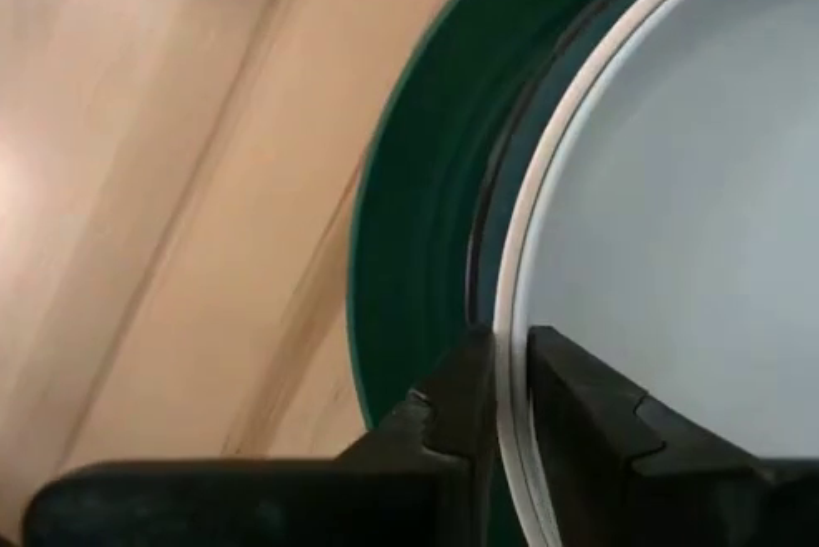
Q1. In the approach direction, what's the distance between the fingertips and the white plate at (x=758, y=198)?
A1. 0.029 m

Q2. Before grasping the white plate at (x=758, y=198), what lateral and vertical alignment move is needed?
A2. right: 0.061 m, up: 0.024 m

